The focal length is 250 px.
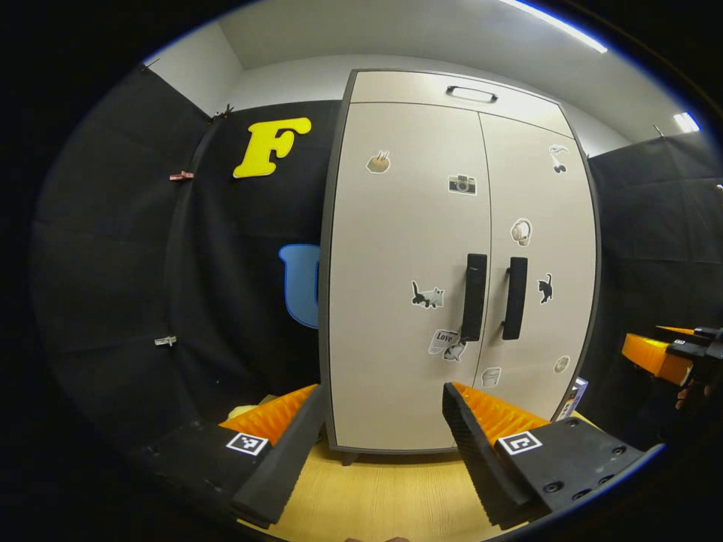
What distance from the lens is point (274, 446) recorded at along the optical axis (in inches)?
2.80

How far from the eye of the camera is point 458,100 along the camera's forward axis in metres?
0.336

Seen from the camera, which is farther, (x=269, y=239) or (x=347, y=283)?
(x=269, y=239)

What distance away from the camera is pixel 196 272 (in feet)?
2.415

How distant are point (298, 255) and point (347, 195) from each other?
429 millimetres

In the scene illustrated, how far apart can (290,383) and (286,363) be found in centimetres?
10.0

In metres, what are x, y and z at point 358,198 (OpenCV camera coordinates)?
(-0.005, -0.127, 0.355)

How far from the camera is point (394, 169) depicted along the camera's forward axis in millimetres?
348

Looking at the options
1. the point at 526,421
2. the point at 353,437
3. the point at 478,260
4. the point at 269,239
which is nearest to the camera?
the point at 526,421

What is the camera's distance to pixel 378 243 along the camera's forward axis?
35.4 centimetres

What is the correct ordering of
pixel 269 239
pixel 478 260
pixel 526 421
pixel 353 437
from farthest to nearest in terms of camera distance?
pixel 269 239
pixel 353 437
pixel 478 260
pixel 526 421

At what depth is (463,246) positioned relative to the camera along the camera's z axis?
339mm

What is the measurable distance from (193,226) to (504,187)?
94.9 cm

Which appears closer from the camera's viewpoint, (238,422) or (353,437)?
(238,422)

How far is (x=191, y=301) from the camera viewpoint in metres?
0.729

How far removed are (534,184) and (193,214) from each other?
101.5 centimetres

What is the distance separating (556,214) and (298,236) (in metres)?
0.685

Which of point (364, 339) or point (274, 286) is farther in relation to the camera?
point (274, 286)

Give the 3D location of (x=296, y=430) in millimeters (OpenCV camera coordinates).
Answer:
(-34, 86, 89)

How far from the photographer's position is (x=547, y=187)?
0.315 metres

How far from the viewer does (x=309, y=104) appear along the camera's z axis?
727 millimetres

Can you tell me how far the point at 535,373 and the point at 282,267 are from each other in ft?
2.456

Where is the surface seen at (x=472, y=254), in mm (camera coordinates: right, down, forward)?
(152, -27, 304)
